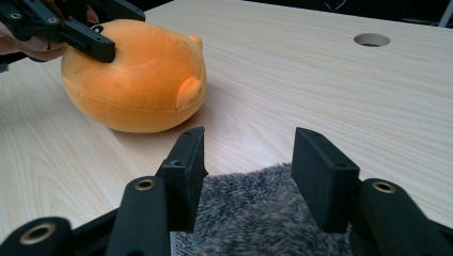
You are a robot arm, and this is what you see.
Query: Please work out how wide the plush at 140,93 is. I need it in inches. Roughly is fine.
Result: To fit around the plush at 140,93, the fingers should spread 5 inches.
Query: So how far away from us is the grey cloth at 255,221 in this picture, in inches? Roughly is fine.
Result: The grey cloth at 255,221 appears at a camera distance of 5 inches.
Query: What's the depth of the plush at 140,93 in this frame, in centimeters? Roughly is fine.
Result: The plush at 140,93 sits 20 centimeters from the camera.
